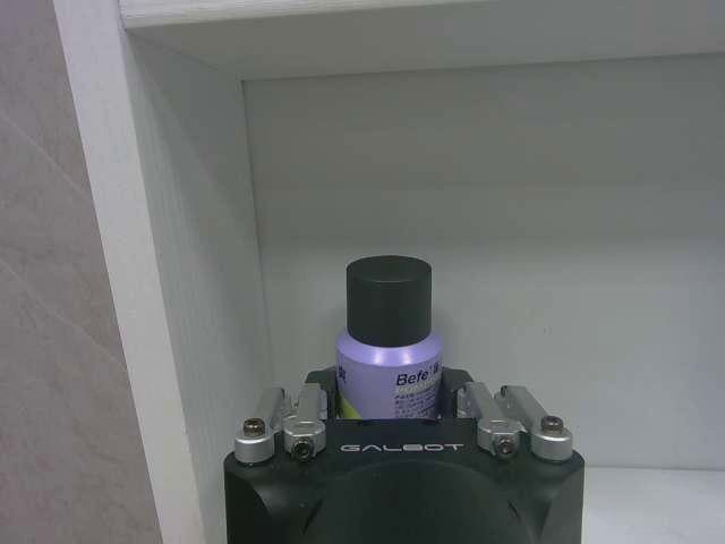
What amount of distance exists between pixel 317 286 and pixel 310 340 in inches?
1.19

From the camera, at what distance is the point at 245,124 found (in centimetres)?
20.4

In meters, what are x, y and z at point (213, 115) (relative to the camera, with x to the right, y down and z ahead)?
(-0.059, -0.063, 0.172)

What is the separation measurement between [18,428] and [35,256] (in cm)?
11.7

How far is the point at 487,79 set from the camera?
0.193 meters

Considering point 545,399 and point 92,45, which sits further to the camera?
point 545,399

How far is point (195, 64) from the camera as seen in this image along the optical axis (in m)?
0.154

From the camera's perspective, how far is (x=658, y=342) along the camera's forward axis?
0.706 feet

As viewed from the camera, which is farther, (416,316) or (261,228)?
(261,228)

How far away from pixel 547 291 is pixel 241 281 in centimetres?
14.5

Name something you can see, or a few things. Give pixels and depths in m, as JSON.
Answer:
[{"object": "purple bottle", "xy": [389, 365], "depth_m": 0.169}]

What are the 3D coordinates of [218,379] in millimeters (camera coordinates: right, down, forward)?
(-58, 40, 175)

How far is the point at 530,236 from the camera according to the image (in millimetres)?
209

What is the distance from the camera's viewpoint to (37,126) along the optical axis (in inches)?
8.95

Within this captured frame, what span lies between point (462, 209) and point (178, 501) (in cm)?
16.7

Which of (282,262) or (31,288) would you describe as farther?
(31,288)

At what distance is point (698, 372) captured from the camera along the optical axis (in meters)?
0.216

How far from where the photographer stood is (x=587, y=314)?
216 mm
